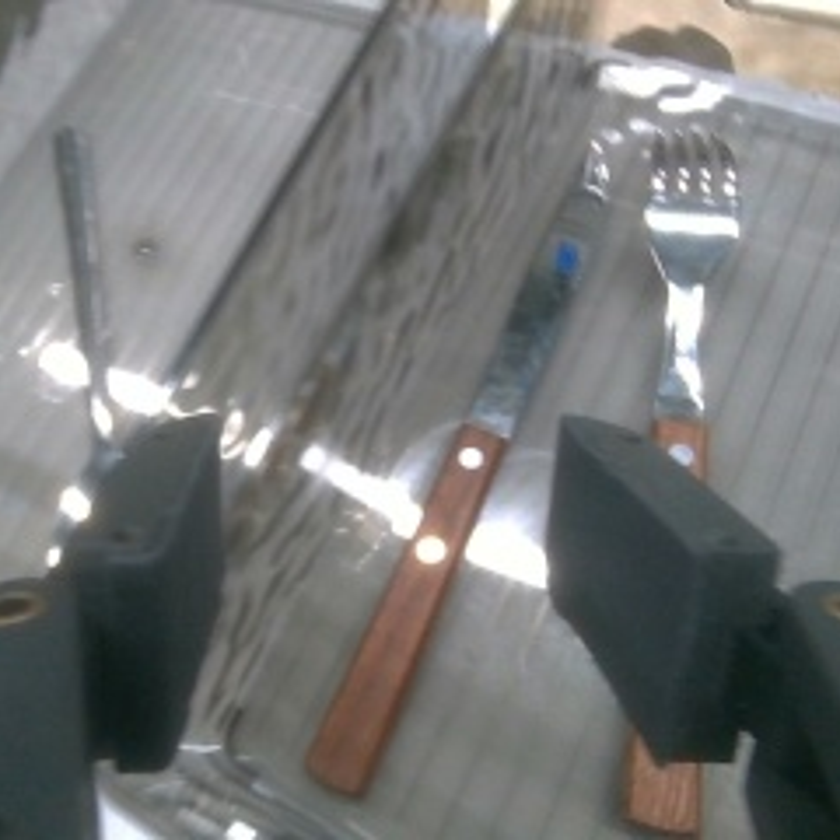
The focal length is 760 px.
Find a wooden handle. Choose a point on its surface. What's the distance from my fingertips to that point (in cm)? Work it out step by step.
Where the fingertips would meet: pixel (376, 478), depth: about 11.2 cm
Wooden handle: pixel (348, 747), depth: about 18.8 cm
Forward = object depth - fingertip depth = 18.8 - 11.2 = 7.6 cm
Right of the fingertips: about -0.1 cm
Down from the fingertips: about 7.3 cm
Distance = sqrt(forward^2 + right^2 + down^2) = sqrt(7.6^2 + (-0.1)^2 + 7.3^2) = 10.5 cm
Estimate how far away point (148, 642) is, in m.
0.069
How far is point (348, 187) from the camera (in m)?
0.200
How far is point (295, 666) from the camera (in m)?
0.203
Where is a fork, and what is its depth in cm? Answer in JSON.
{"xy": [691, 211], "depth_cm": 23.5}
